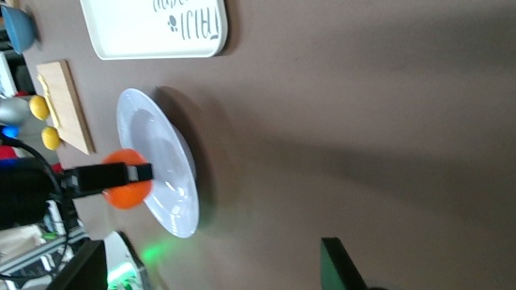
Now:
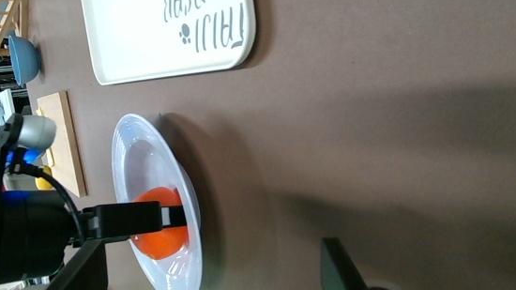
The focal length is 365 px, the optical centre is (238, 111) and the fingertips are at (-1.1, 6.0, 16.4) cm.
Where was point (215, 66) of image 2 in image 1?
[198, 54]
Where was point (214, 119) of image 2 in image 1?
[201, 94]
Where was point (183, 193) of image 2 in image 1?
[178, 151]
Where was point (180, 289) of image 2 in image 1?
[183, 225]
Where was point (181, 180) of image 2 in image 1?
[177, 141]
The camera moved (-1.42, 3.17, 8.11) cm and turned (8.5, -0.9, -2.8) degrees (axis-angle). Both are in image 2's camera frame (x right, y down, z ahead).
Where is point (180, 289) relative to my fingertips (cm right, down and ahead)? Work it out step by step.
Match in image 1: (183, 225)
Lens distortion: small
Corrected for the turn = (183, 225) rotated by (-8.5, 0.9, 2.8) degrees = (179, 284)
Parallax in y = 284 - 289 = -5 px, too small to triangulate
Depth by eye ≈ 38.7 cm
Right of the camera ≈ -6.2 cm
Down from the camera ≈ 19.1 cm
From the fingertips = (right, down, depth) - fingertips = (-6.2, 19.1, 38.7) - (-1.1, 6.0, 16.4) = (-5.1, 13.1, 22.3) cm
Would closing now pinch that exact spot? no
